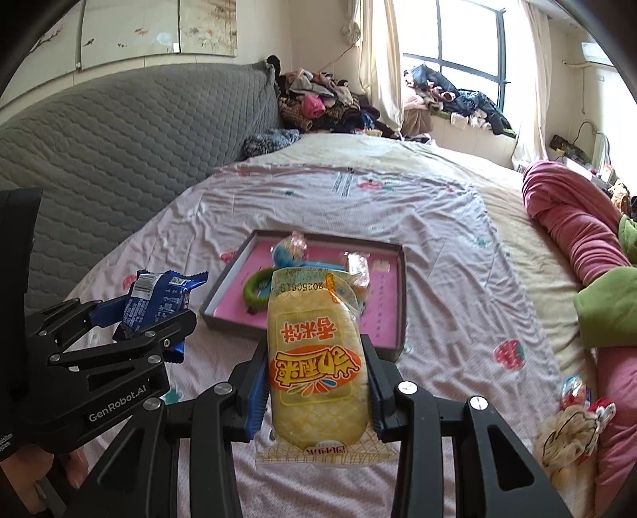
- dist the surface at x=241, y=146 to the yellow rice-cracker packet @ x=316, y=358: 131 centimeters
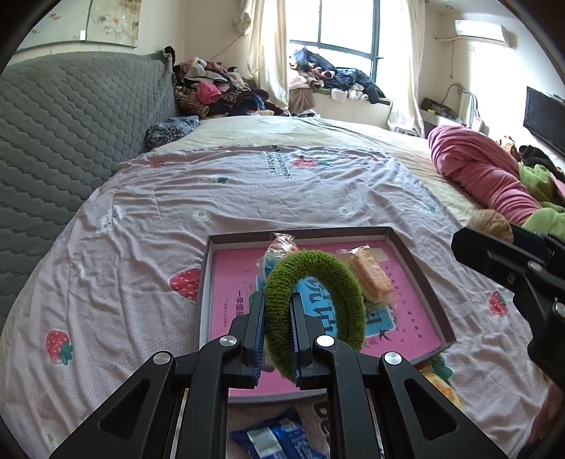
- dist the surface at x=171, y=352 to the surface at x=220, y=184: 37 centimeters
